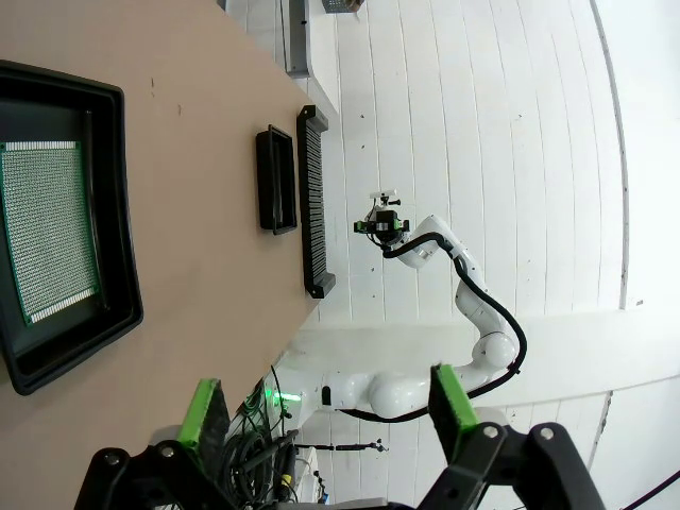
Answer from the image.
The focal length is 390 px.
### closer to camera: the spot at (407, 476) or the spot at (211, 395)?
the spot at (211, 395)

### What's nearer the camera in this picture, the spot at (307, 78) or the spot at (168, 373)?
the spot at (168, 373)

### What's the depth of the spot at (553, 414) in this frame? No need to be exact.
roughly 2.0 metres

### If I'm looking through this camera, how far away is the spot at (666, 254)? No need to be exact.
roughly 1.8 metres

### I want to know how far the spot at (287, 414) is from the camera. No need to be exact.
roughly 1.0 metres

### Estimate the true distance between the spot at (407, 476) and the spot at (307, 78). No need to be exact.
roughly 2.4 metres

